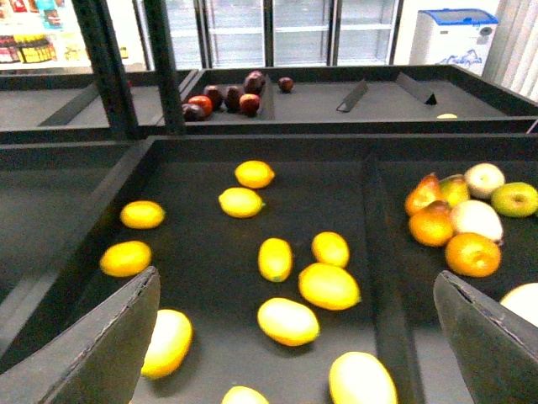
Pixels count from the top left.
how long the mango at [287, 320] is? Tell me briefly.
Around 3.6 in long.
To pick up the mango at [287, 320], how wide is it across? Tell me briefly.
Around 2.4 in across.
